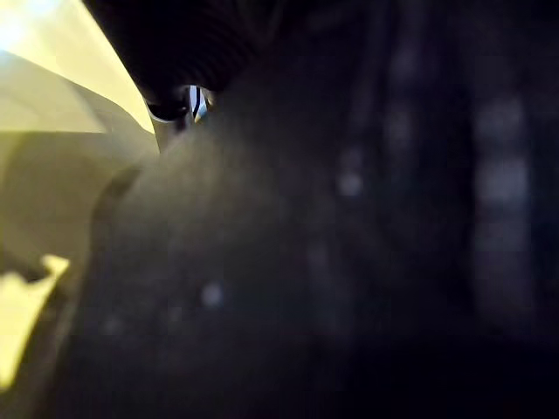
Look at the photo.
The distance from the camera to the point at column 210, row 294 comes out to 6.0 cm.
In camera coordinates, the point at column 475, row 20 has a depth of 5.0 cm.
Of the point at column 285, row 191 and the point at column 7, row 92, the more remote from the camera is the point at column 7, row 92.
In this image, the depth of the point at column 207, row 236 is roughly 6.5 cm.
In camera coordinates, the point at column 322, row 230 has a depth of 5.7 cm.
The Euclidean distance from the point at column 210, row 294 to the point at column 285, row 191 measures 2.9 cm.
